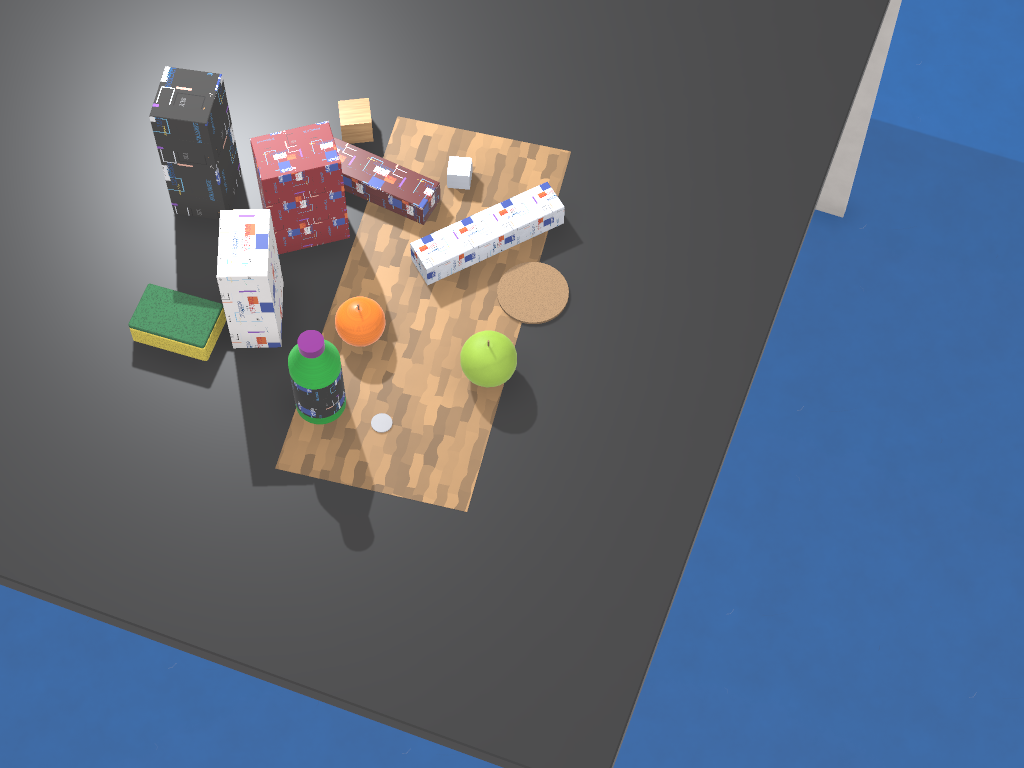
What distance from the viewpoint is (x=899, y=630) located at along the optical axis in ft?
9.295

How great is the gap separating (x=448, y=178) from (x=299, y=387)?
379mm

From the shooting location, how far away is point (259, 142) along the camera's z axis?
2.306 metres

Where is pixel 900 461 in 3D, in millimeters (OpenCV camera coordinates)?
(593, 118, 2970)

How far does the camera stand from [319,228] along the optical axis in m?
2.393

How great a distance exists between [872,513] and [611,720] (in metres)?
0.933

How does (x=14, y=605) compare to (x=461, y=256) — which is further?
(x=14, y=605)

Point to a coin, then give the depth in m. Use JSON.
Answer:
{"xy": [381, 422], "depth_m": 2.297}

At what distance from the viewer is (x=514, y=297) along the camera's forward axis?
2382 mm

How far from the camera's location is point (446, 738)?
2109 mm

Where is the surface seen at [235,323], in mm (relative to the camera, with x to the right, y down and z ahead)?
(-327, -71, 2300)

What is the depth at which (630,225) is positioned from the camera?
8.008 ft

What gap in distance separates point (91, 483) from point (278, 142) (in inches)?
17.96

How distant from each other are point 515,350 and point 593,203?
26.4cm

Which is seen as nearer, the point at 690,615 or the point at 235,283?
the point at 235,283

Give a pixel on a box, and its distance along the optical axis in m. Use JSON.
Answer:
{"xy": [487, 233], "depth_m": 2.389}

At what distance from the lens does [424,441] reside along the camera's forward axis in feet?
7.505

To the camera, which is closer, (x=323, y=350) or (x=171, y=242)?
(x=323, y=350)

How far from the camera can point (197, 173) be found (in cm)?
236.0
